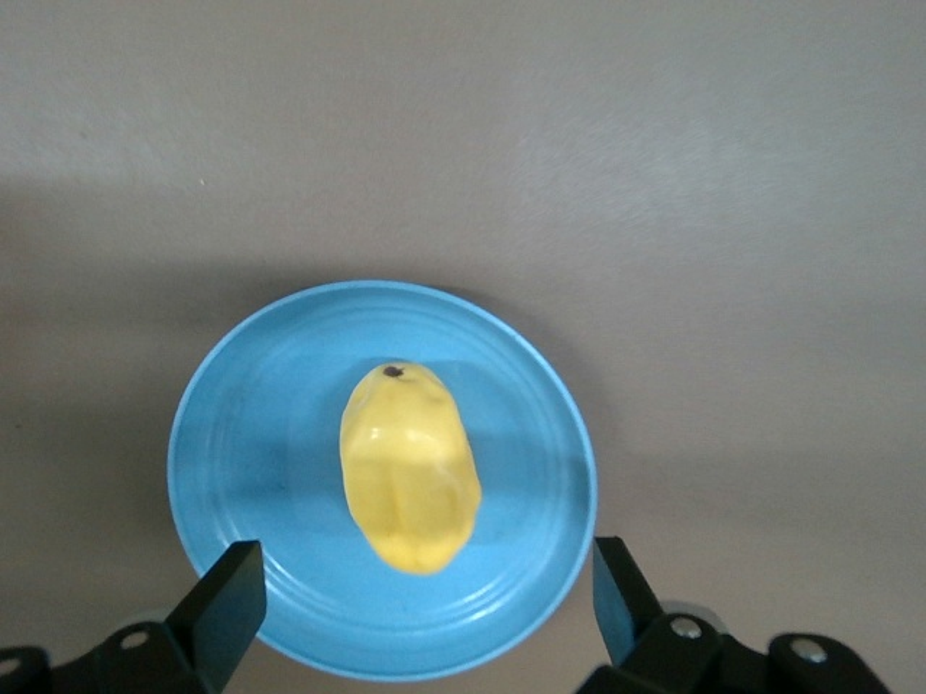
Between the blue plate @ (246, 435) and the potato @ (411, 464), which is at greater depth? blue plate
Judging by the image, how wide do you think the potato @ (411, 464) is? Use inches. 2.0
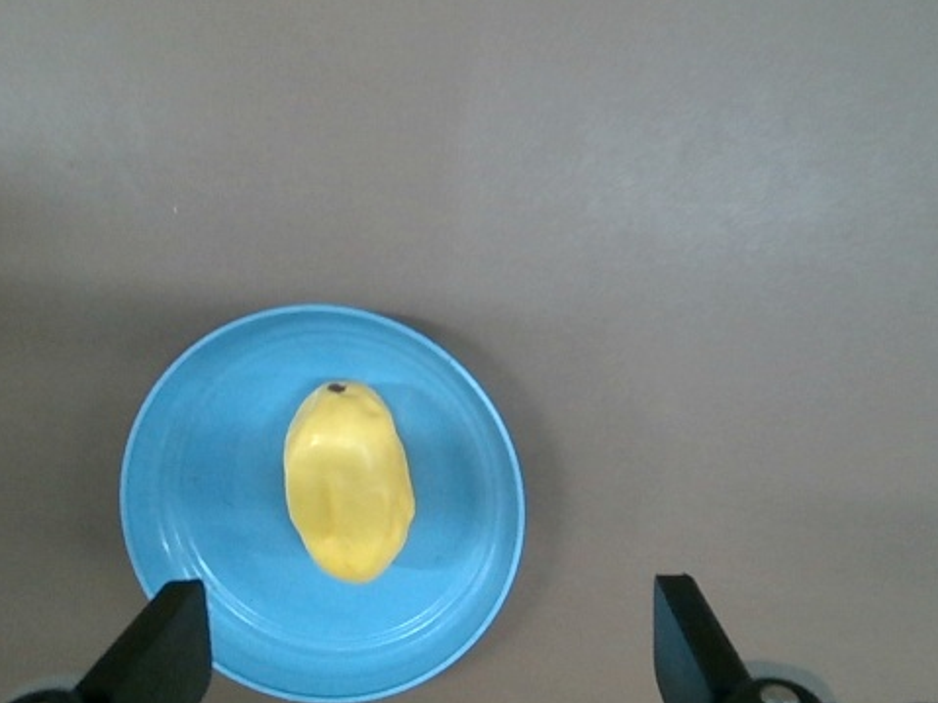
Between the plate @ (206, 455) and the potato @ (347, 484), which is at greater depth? plate
